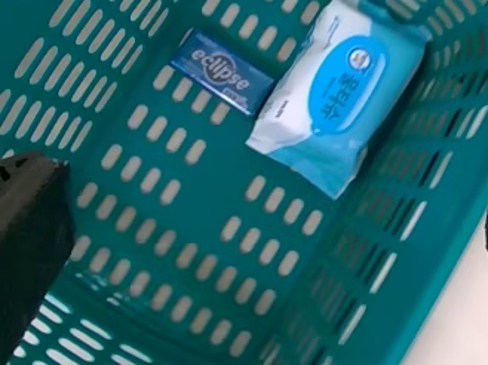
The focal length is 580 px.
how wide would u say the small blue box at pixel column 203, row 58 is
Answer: 0.035m.
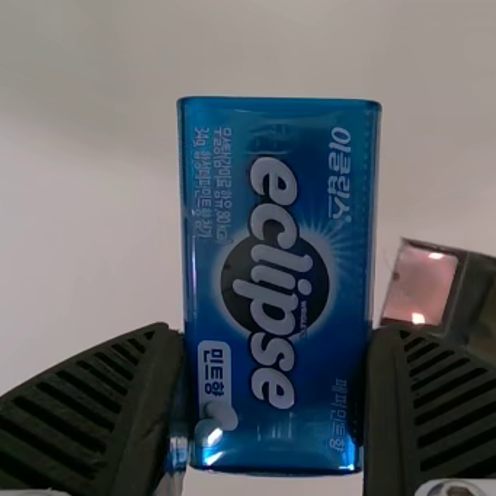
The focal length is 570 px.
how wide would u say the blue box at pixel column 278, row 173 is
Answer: 0.037m.
